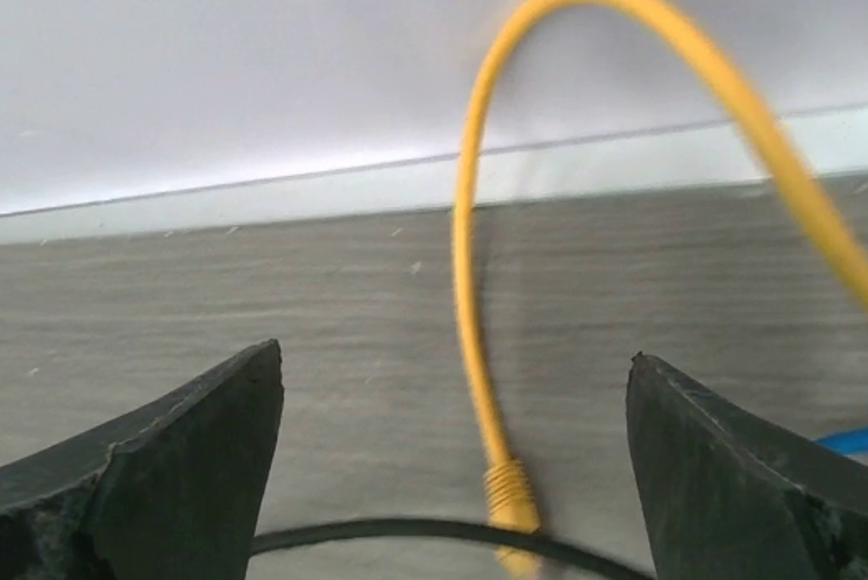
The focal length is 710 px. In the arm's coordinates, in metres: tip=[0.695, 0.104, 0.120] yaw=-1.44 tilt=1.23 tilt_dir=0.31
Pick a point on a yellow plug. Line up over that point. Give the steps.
Yellow plug: at (506, 482)
Where the gripper would land: (586, 416)
Error right in the picture ≈ -0.026 m
Error up in the picture ≈ -0.021 m
Picture right, in the arm's axes = (cos(yaw), sin(yaw)) = (cos(-1.44), sin(-1.44)) = (0.130, -0.991)
Picture up, in the arm's axes = (-sin(yaw), cos(yaw)) = (0.991, 0.130)
Move = error right × picture right + error up × picture up = -0.026 × (0.130, -0.991) + (-0.021) × (0.991, 0.130) = (-0.024, 0.023) m
Goal = tip + move = (0.695, 0.104) + (-0.024, 0.023) = (0.671, 0.127) m
Distance to move = √((-0.024)² + 0.023²) = 0.033 m
Lined up before moving (within 0.02 m)? 0.033 ≥ 0.02, so no
